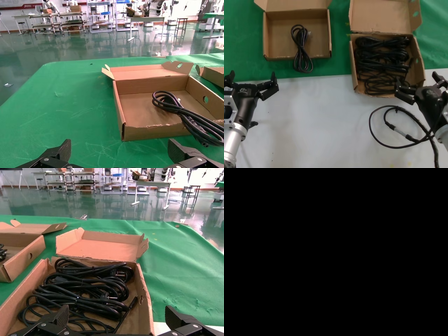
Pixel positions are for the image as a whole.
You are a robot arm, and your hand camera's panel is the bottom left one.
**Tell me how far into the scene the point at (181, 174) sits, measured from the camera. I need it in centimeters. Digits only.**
409.1

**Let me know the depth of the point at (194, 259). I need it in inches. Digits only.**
16.9

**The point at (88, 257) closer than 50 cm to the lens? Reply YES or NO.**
YES

